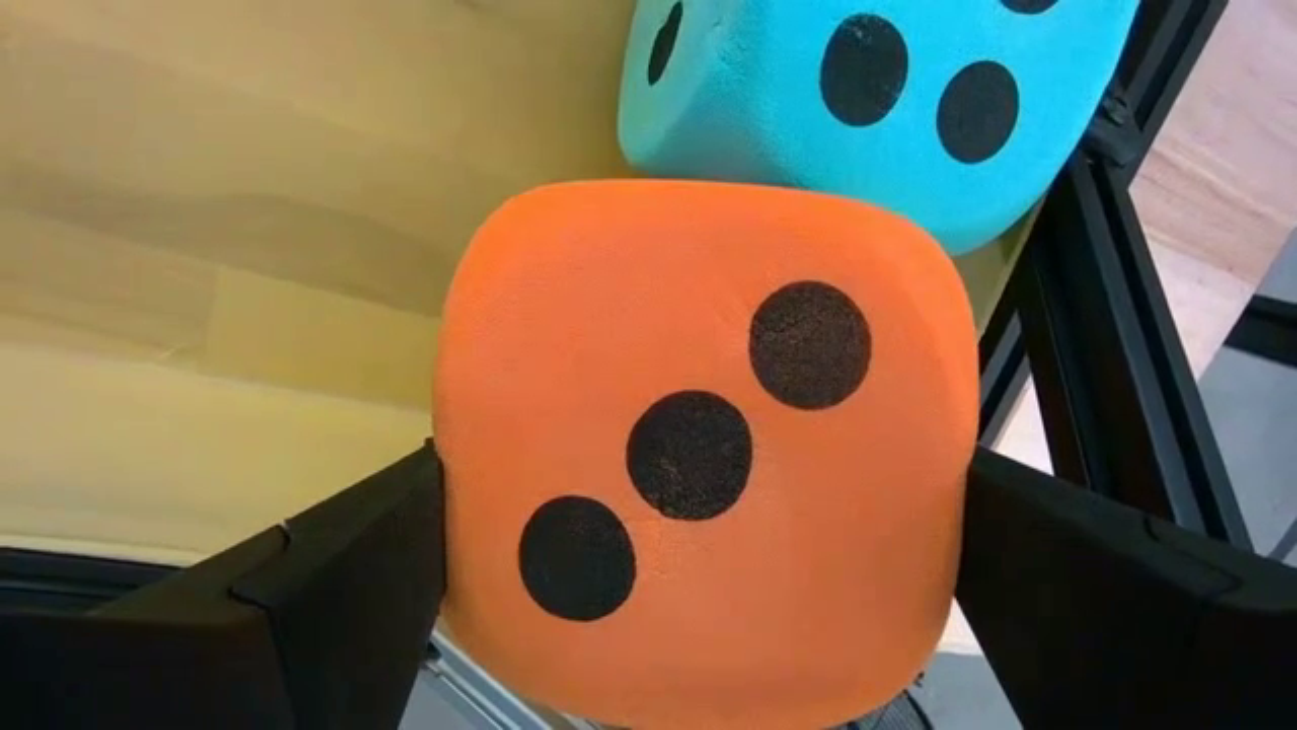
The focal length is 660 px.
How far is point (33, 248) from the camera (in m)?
0.161
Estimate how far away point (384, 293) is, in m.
0.184
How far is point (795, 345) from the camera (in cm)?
9.0
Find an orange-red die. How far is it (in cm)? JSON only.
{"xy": [704, 402], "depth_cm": 9.1}
